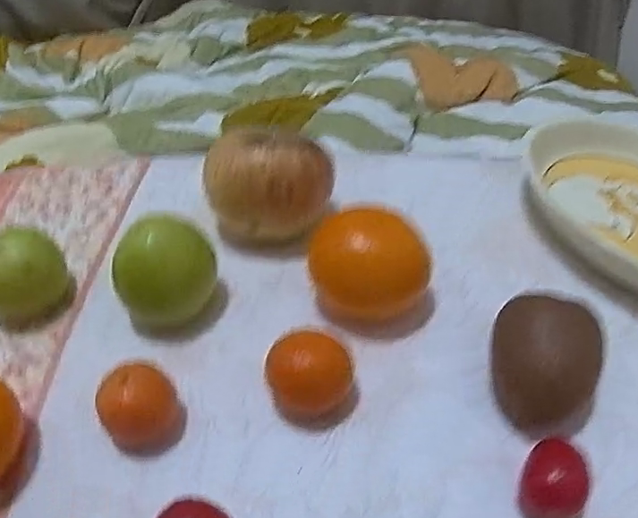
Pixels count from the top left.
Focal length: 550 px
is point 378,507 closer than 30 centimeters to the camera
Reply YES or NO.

YES

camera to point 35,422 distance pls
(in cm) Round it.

Roughly 23 centimeters

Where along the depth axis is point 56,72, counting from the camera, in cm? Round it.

Roughly 96 centimeters

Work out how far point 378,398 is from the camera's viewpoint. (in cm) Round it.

Roughly 23 centimeters

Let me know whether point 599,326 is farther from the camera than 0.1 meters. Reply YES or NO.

YES

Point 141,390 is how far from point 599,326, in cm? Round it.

Roughly 20 centimeters

